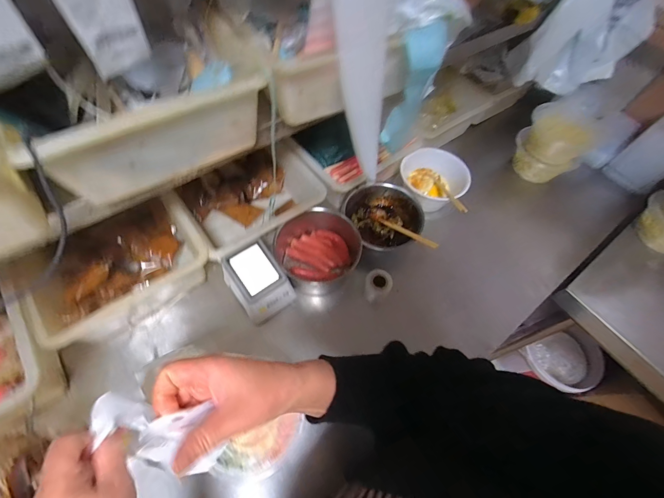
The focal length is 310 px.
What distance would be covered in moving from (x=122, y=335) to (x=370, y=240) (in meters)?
0.553

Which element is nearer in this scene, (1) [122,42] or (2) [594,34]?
(1) [122,42]

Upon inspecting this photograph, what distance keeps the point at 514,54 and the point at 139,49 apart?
930mm

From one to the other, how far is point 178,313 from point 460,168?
71.7 centimetres

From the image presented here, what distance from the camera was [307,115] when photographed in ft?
1.561

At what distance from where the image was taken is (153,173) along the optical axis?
1.263 feet

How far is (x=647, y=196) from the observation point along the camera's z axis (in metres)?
0.820

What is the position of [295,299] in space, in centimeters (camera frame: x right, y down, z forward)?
(-7.7, 10.6, 64.7)

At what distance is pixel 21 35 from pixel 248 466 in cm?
54.4

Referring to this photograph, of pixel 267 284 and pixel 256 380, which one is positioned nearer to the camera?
pixel 256 380

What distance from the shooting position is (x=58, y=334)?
1.574 ft

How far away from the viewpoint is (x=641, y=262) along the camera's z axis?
80.1cm

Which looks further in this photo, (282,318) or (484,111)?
(484,111)

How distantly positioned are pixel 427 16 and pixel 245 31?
258mm

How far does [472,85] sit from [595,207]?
51.6cm

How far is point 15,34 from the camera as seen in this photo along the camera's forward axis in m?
0.256

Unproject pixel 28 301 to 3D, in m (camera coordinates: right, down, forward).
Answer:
(-0.480, 0.084, 0.491)

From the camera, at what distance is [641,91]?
952 mm

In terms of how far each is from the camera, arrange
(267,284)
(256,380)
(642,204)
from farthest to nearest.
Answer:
1. (642,204)
2. (267,284)
3. (256,380)

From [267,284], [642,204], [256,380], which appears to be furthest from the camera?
[642,204]

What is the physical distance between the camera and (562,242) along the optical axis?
1033mm

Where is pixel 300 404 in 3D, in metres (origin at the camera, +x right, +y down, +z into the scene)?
(-0.029, 0.144, 0.288)

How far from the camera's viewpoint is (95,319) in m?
0.522
